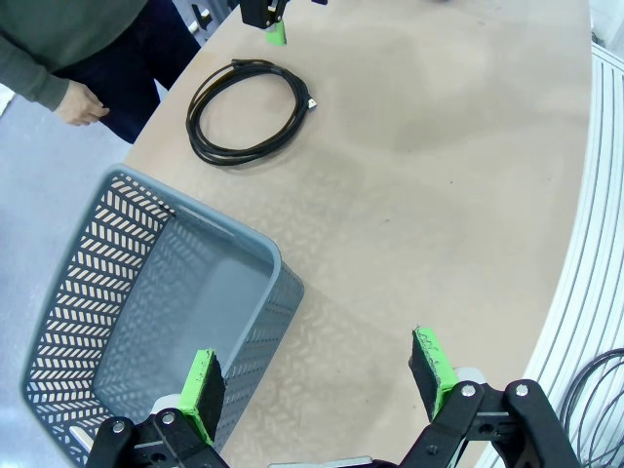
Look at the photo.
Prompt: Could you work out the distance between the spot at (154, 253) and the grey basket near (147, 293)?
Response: 5.3 cm

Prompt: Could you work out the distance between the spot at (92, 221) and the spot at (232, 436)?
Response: 28.0 cm

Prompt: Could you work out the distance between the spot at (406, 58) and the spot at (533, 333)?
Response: 37.5 cm

